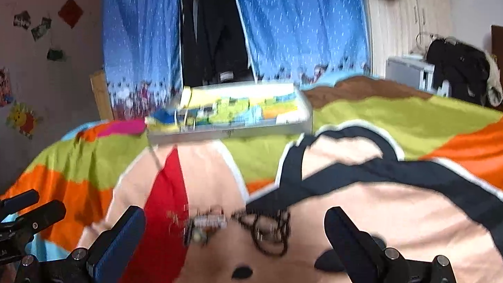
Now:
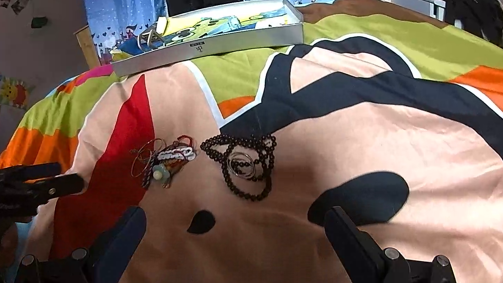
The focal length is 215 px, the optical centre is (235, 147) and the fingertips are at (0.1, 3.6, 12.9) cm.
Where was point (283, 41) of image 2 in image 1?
[295, 131]
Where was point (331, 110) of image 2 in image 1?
[332, 189]
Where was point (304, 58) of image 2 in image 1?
[312, 147]
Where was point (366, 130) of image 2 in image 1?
[357, 206]
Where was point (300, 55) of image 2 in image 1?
[309, 144]
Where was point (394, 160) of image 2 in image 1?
[376, 226]
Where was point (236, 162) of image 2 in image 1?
[261, 231]
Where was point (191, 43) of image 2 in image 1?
[222, 130]
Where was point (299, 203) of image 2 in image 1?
[309, 258]
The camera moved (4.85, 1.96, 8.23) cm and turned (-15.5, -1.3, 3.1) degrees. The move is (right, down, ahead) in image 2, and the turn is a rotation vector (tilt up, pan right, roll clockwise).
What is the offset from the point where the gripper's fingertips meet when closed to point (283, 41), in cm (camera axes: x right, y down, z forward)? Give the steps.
Same point in image 1: (295, 131)
Lens distortion: too large to triangulate
Estimated depth ≈ 28.9 cm
Right of the camera ≈ 7.2 cm
Down from the camera ≈ -15.9 cm
Offset = (right, down, depth) - fingertips = (7.2, -15.9, 28.9) - (0.1, 3.6, 12.9) = (7.1, -19.5, 16.0) cm
Is that point where the fingertips would close? no
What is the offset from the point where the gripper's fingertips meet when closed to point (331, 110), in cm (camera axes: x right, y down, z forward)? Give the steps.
Same point in image 1: (332, 189)
Lens distortion: too large to triangulate
Estimated depth ≈ 22.6 cm
Right of the camera ≈ 11.1 cm
Down from the camera ≈ -4.2 cm
Offset = (right, down, depth) - fingertips = (11.1, -4.2, 22.6) - (0.1, 3.6, 12.9) = (11.0, -7.8, 9.7) cm
Is that point where the fingertips would close? no
